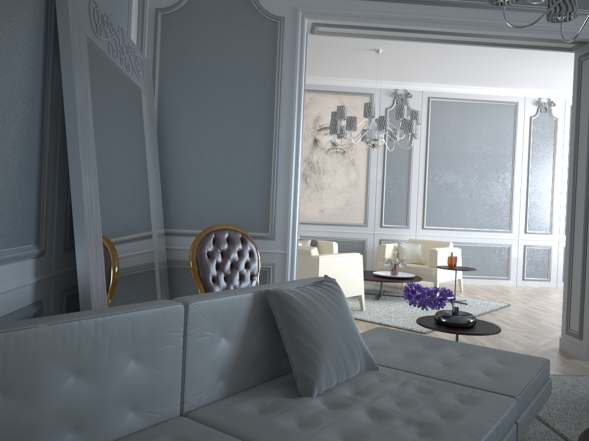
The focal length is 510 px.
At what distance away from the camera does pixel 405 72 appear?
6.46 m

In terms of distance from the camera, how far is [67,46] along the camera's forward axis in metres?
1.74

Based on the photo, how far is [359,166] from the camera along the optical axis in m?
7.01

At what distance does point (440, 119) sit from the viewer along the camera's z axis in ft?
23.2

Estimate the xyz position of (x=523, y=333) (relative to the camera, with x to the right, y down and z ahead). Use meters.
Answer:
(1.89, 1.01, 4.20)

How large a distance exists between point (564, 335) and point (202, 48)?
325 centimetres

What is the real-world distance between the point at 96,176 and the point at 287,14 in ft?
6.25

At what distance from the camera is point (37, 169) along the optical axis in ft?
5.69

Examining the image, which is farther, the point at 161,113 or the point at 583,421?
the point at 161,113

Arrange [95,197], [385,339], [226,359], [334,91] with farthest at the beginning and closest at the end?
[334,91], [385,339], [95,197], [226,359]

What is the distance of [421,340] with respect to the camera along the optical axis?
2.34 meters

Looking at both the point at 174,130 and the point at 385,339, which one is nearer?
the point at 385,339

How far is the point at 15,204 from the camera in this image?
1.59 meters

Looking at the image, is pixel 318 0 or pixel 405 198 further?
pixel 405 198

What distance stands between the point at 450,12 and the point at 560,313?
3.41m

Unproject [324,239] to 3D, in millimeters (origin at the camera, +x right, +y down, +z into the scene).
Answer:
(414, 386, 6985)

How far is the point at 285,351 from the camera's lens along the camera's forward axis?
1794mm

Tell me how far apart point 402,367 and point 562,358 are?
2.18m

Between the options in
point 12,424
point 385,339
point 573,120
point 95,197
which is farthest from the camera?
point 573,120

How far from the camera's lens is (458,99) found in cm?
708

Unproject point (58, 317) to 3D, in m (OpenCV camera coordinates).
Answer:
(-0.53, 0.24, 1.15)

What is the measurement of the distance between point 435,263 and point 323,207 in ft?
5.79

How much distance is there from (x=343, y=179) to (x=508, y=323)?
308 cm
